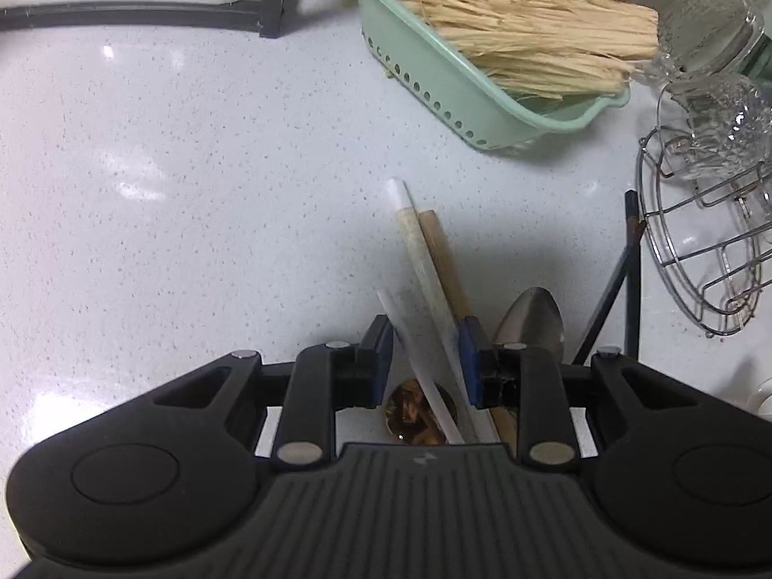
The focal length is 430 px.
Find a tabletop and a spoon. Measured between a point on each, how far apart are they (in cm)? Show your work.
Tabletop: pixel (142, 188), depth ≈ 15.7 cm
Spoon: pixel (529, 320), depth ≈ 16.7 cm
Difference across the image ≈ 17.3 cm
Depth difference = 16.7 - 15.7 = 1.0 cm
Distance = √(difference across the image² + depth difference²) = √(17.3² + 1.0²) = 17.3 cm
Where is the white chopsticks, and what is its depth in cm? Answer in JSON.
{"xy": [429, 272], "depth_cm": 18.5}
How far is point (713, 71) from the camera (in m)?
0.233
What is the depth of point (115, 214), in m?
0.149
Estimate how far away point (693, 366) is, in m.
0.232
